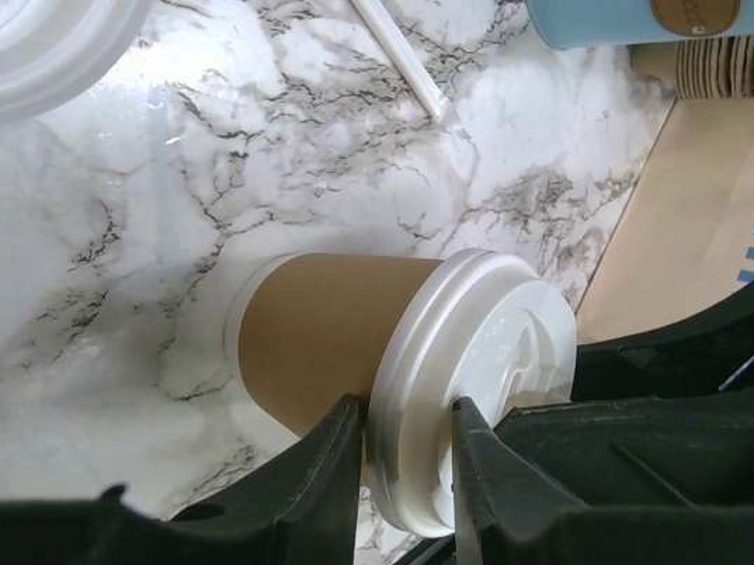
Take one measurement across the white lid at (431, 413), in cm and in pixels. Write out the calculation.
Physical span: about 7.7 cm
Edges: (369, 484), (546, 284)
Span in pixels = sqrt((546 - 369)^2 + (484 - 284)^2) = 267 px
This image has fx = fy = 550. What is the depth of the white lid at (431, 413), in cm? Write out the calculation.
Distance = focal length * physical span / span in pixels = 550 * 7.7 / 267 = 15.9 cm
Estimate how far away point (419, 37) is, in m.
0.238
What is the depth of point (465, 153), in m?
0.284
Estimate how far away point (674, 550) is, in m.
0.032
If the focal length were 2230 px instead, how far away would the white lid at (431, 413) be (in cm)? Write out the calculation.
Distance = focal length * physical span / span in pixels = 2230 * 7.7 / 267 = 64.3 cm
